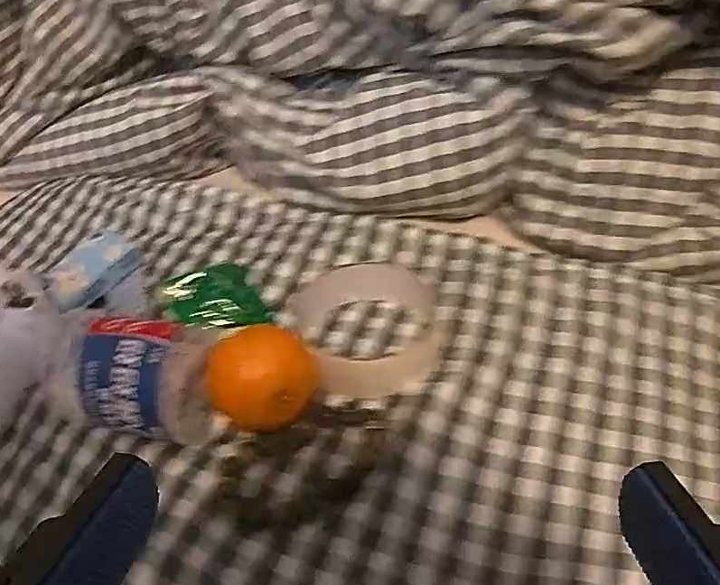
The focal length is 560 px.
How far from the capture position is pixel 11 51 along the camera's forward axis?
1.395 feet

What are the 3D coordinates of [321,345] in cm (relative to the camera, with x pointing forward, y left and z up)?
(32.7, 2.3, -3.1)

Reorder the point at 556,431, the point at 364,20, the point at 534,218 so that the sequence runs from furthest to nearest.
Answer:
the point at 534,218 → the point at 364,20 → the point at 556,431

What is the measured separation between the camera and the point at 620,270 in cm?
34.1

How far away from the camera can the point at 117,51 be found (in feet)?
1.478

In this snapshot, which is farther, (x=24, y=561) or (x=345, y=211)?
(x=345, y=211)

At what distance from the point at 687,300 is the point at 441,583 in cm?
23.8

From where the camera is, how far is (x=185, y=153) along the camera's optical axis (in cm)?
46.0

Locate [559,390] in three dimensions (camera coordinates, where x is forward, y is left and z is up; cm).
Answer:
(29.1, -10.9, -5.4)

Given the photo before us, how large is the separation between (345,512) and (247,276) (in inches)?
7.20

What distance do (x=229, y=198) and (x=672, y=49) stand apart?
338 mm

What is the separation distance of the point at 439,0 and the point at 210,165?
0.264m

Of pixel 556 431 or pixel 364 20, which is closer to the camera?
pixel 556 431

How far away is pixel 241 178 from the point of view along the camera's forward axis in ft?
1.600

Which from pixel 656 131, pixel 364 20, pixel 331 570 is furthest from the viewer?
pixel 364 20

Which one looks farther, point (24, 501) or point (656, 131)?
point (656, 131)

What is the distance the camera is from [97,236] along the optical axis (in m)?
0.388

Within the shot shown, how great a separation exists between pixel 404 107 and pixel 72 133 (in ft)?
0.995

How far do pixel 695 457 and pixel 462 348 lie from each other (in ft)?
0.479

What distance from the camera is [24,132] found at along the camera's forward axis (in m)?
0.453

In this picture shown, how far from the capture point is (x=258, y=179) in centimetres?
44.6

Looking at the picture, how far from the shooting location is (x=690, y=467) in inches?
9.55

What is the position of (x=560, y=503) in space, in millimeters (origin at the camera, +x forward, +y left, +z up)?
(240, -94, -100)
